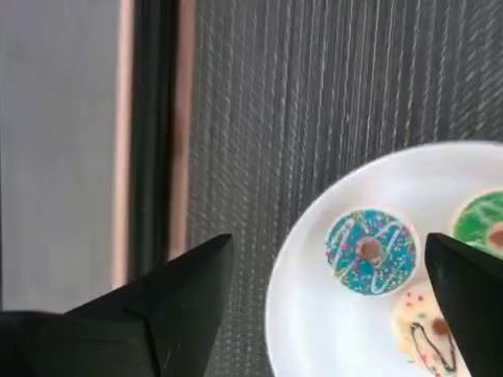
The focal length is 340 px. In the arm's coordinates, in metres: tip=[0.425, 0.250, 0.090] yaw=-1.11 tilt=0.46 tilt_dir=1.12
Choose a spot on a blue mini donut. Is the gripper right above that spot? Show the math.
Blue mini donut: at (374, 276)
Spot straight below the gripper: (356, 232)
Gap right in the image ≈ 0.009 m
Gap up in the image ≈ -0.022 m
Image right, in the arm's axes = (cos(yaw), sin(yaw)) = (cos(-1.11), sin(-1.11)) = (0.445, -0.896)
Image up, in the arm's axes = (-sin(yaw), cos(yaw)) = (0.896, 0.445)
Move = gap right × image right + gap up × image up = 0.009 × (0.445, -0.896) + (-0.022) × (0.896, 0.445) = (-0.016, -0.018) m
New position = tip + move = (0.425, 0.250) + (-0.016, -0.018) = (0.409, 0.232) m
Length of the move = √((-0.016)² + (-0.018)²) = 0.024 m
Lined up (within 0.02 m)? 0.024 ≥ 0.02, so no
